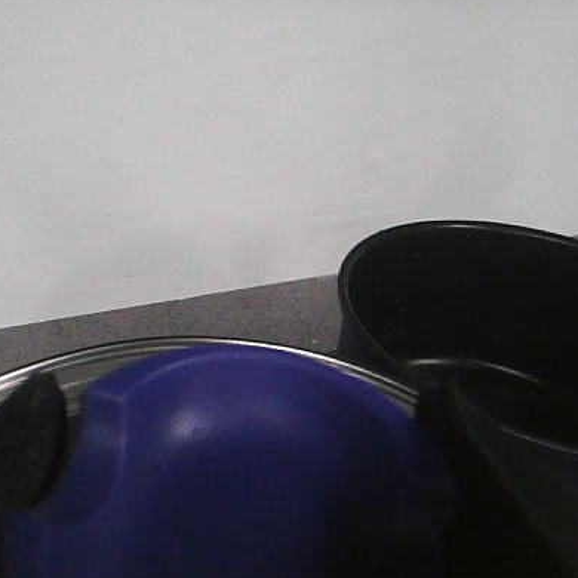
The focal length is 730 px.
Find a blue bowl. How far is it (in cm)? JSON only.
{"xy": [236, 474], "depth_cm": 9.5}
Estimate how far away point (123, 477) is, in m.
0.09
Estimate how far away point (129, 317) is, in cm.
52.5
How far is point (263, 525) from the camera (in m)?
0.09
